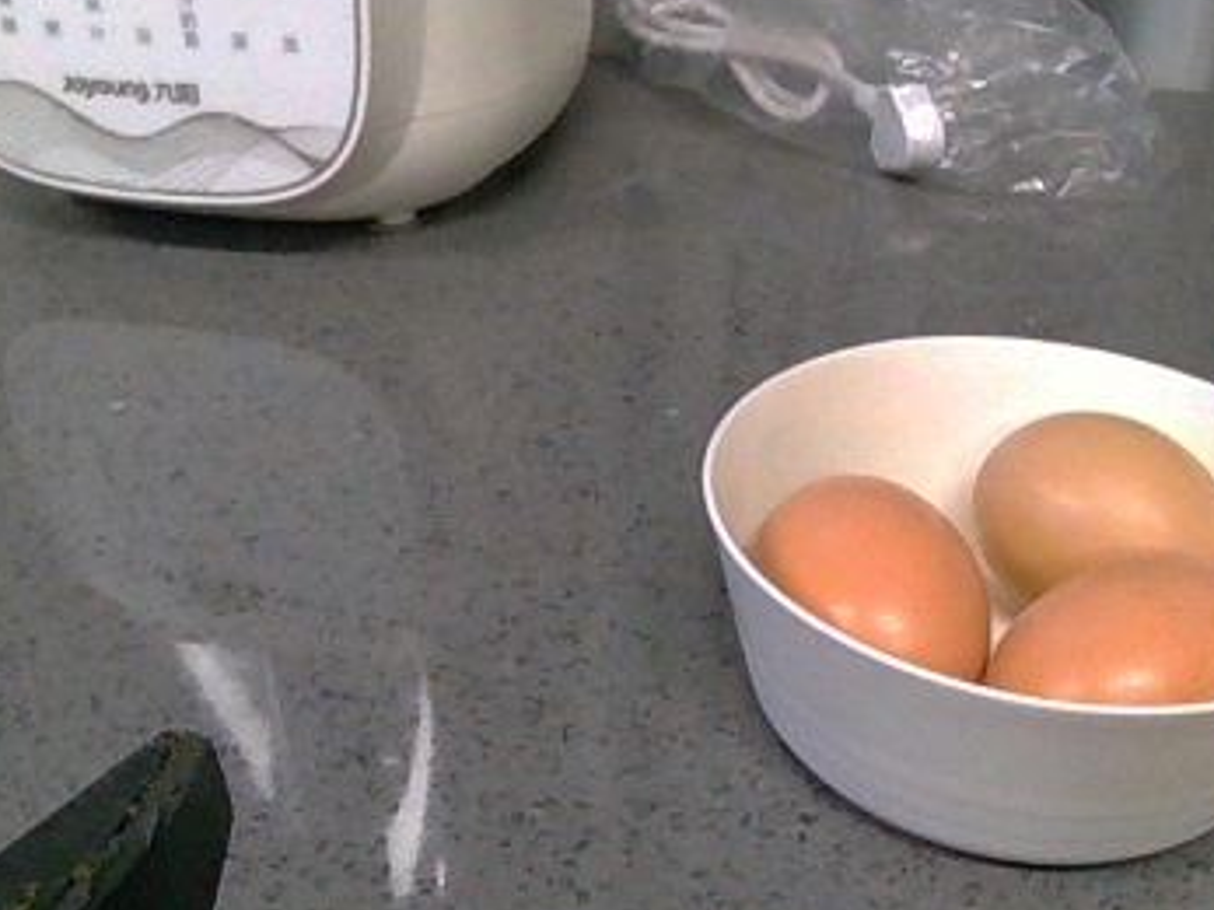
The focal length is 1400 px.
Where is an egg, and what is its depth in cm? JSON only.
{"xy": [865, 554], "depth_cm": 23.6}
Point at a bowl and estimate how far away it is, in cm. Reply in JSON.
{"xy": [981, 771], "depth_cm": 20.7}
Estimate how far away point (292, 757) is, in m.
0.248
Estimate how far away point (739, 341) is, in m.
0.399
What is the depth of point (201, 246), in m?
0.454
